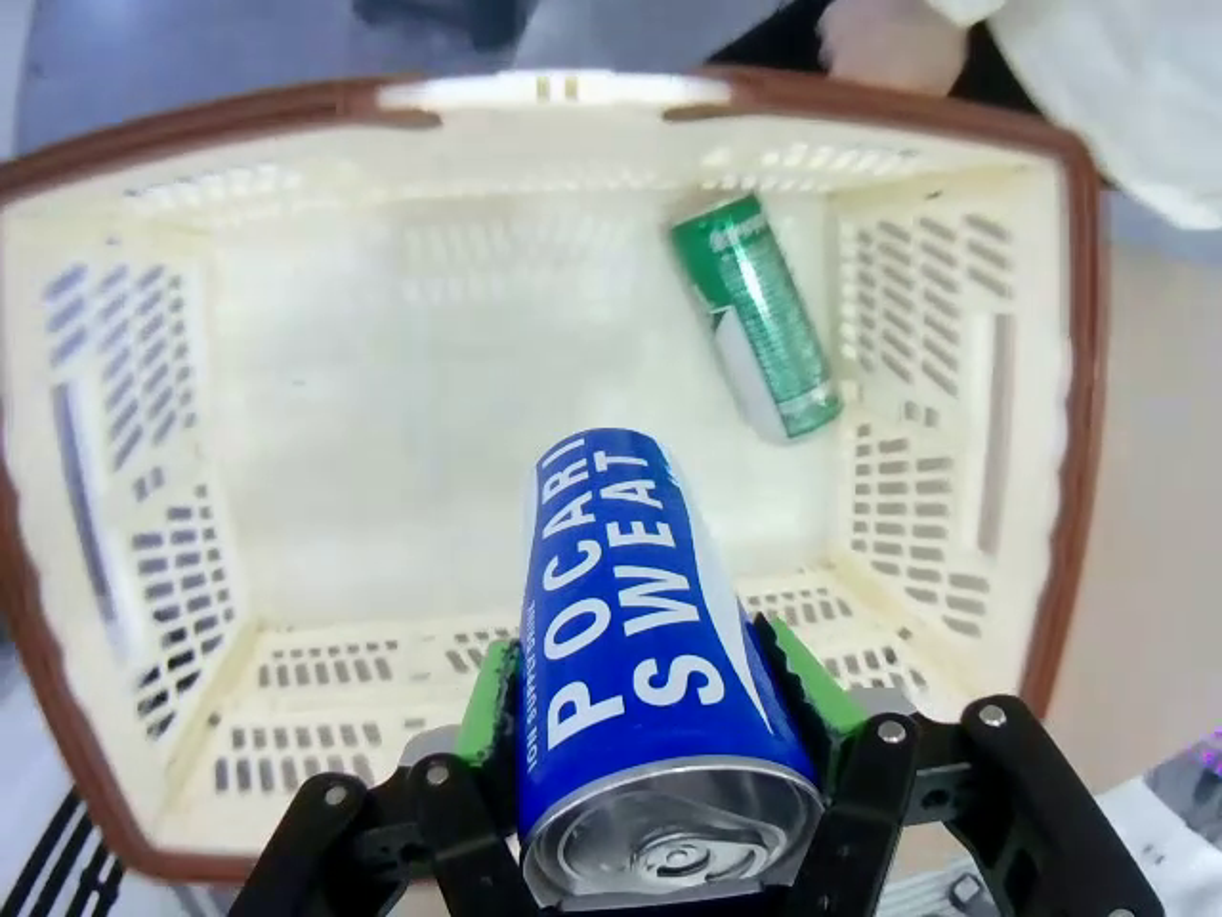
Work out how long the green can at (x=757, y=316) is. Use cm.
Approximately 12.7 centimeters.

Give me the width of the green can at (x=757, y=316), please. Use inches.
Approximately 2.0 inches.

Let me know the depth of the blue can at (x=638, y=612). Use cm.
Approximately 12.1 centimeters.

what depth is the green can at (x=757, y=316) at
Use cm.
Approximately 33.8 centimeters.

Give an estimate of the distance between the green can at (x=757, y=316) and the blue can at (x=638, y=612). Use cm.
Approximately 24.9 centimeters.

